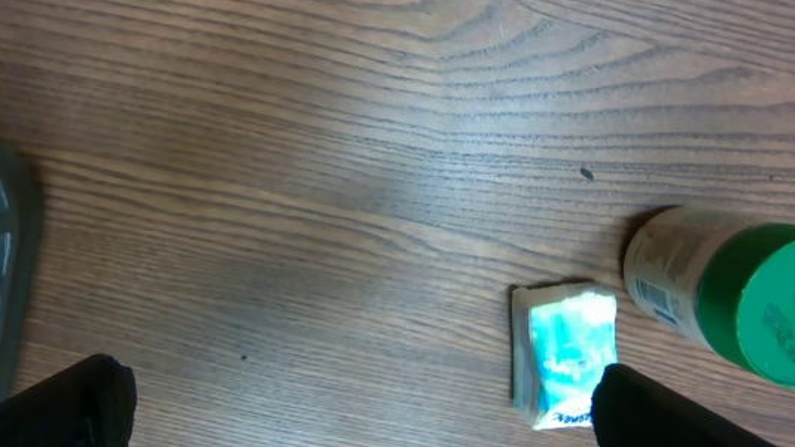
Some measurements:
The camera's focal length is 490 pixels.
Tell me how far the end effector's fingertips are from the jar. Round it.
19 cm from the fingertips.
